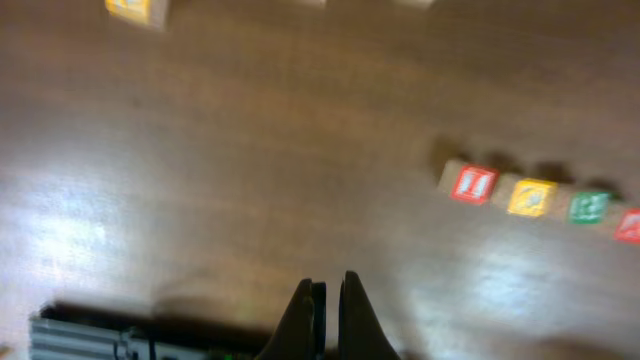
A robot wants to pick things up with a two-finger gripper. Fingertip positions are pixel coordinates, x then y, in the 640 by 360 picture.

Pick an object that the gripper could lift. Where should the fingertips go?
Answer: [[454, 204], [466, 152]]

